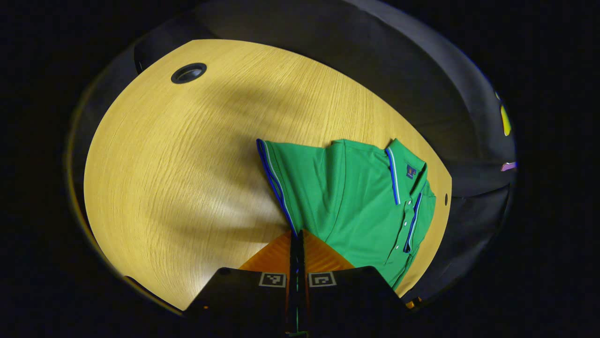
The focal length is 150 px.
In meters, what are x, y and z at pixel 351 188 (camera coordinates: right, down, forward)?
(0.065, 0.025, 0.175)

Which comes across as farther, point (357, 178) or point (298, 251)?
point (357, 178)

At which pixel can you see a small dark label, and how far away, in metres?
(411, 172), 0.236 metres

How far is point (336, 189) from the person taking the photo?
165 millimetres

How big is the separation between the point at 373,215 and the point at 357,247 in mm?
56

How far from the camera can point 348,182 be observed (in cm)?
17.4

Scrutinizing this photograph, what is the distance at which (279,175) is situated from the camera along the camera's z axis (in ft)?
0.48

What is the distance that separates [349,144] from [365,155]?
29 mm

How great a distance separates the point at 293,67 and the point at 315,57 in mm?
67

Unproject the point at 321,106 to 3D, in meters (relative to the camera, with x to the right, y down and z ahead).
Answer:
(0.031, -0.100, 0.185)

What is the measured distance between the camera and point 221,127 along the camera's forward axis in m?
0.13

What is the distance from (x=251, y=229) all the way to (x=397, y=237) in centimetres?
24.0

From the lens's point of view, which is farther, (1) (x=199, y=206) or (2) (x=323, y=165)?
(2) (x=323, y=165)

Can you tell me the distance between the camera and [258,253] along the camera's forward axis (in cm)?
9.6

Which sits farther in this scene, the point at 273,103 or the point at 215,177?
the point at 273,103

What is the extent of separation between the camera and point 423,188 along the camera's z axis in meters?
0.24

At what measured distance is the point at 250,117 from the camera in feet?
0.48

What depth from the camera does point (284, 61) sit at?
179 millimetres
